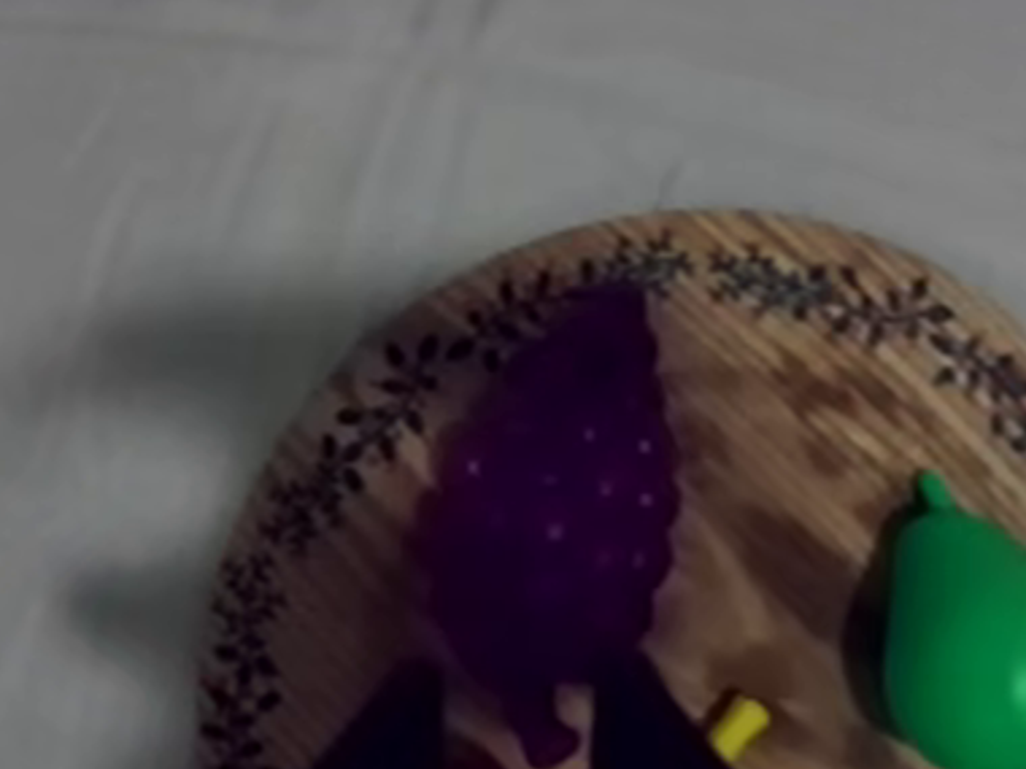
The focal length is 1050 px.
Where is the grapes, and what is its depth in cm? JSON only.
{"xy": [562, 495], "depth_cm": 25.4}
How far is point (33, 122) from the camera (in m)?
0.326
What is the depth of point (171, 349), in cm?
31.6
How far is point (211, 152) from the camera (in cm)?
32.4
